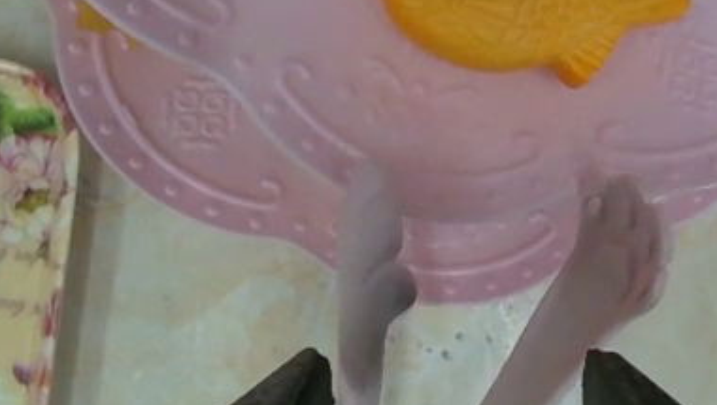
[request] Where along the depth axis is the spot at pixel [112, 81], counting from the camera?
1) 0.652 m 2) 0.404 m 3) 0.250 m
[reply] 3
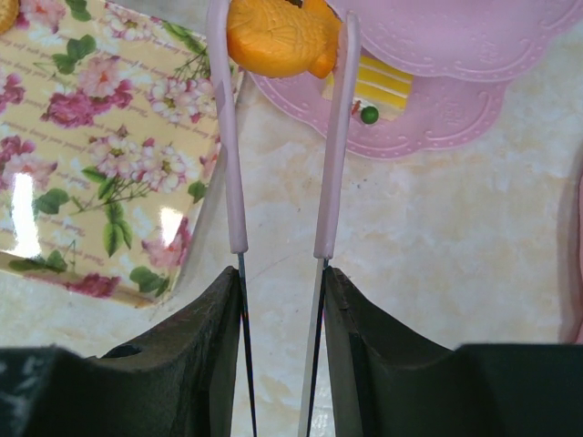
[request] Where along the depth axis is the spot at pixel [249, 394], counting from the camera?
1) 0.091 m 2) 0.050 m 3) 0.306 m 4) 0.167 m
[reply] 3
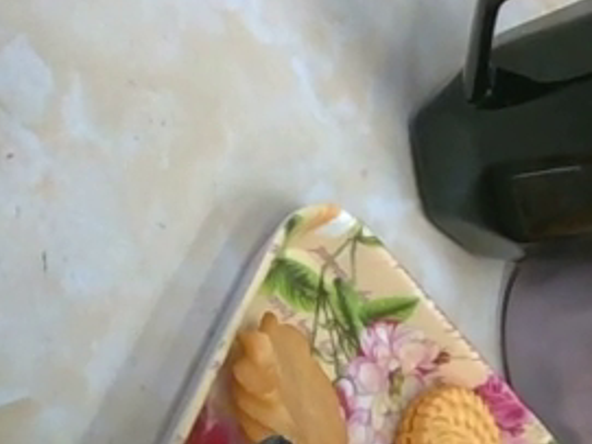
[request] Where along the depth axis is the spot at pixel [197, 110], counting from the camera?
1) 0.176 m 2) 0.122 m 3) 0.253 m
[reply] 3
